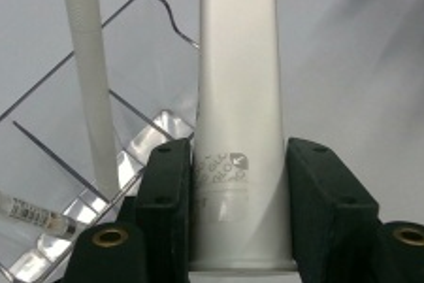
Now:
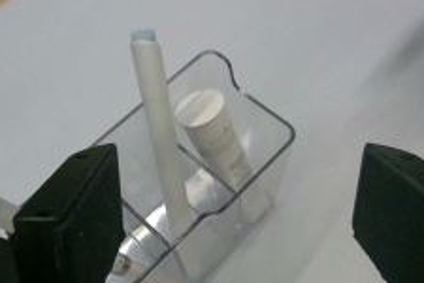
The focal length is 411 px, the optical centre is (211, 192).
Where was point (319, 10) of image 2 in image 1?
out of view
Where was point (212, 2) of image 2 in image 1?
out of view
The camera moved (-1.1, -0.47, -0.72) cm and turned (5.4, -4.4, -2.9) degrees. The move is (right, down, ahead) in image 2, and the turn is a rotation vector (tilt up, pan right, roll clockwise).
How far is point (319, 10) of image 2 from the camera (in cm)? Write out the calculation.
Same point in image 1: out of view, so can't triangulate
Depth by eye ≈ 35.1 cm
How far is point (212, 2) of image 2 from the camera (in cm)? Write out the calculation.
Same point in image 1: out of view, so can't triangulate
Depth by eye ≈ 36.2 cm
